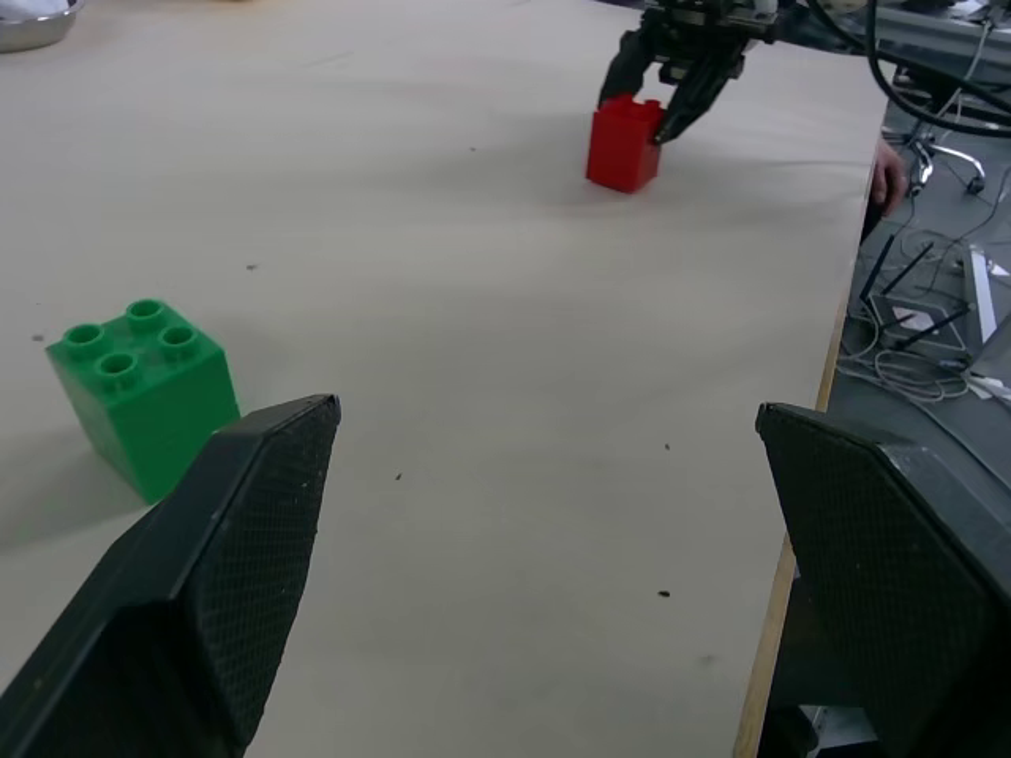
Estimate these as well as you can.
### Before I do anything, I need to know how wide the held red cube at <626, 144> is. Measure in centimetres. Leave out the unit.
3.7

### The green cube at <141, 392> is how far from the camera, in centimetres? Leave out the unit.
15.0

